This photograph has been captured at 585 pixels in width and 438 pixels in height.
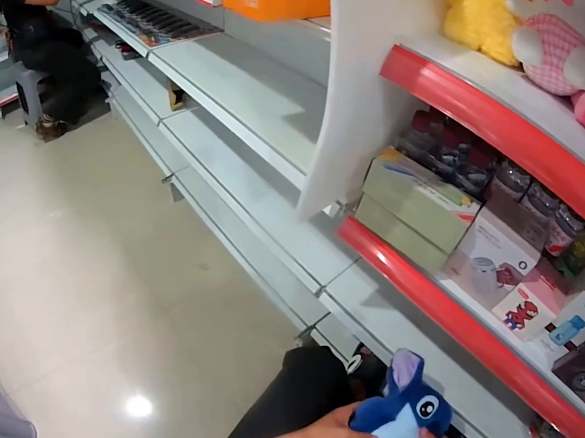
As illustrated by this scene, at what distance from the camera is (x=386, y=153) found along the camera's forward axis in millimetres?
539

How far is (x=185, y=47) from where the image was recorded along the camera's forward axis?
1.018m

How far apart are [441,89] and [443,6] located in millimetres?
195

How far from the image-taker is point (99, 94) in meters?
1.872

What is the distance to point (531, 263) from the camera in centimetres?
41.7

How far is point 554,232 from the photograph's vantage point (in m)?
0.446

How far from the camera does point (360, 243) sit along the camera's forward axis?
624mm

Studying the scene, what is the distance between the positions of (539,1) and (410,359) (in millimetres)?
605

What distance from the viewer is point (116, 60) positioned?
5.127ft

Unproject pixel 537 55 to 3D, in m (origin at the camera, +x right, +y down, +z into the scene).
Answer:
(0.339, -0.207, 0.343)

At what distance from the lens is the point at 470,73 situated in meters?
0.340

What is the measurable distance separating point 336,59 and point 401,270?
0.379m

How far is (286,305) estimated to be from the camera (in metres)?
1.129

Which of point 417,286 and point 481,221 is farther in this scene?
point 417,286

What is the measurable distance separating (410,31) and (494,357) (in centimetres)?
52.9

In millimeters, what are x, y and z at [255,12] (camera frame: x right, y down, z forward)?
(-49, -288, 420)

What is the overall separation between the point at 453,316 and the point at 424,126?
323 mm

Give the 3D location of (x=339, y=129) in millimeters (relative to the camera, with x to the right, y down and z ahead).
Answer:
(60, -112, 425)

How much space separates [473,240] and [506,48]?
0.949 feet
